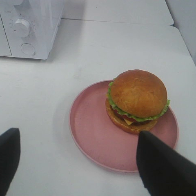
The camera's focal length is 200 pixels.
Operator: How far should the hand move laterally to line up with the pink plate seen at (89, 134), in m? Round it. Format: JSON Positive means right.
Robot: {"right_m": 0.02}
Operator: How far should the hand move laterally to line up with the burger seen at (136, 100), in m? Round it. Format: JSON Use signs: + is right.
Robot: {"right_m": 0.09}
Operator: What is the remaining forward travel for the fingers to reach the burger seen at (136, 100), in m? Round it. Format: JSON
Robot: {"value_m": 0.20}
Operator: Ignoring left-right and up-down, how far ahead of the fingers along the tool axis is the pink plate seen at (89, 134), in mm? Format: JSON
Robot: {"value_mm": 229}
